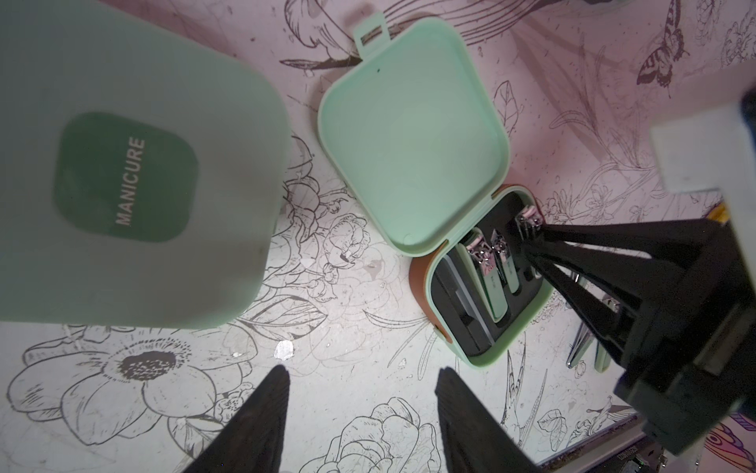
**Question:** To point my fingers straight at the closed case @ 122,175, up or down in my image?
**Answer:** Up

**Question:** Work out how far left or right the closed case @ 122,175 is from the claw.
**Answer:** Left 8.8 cm

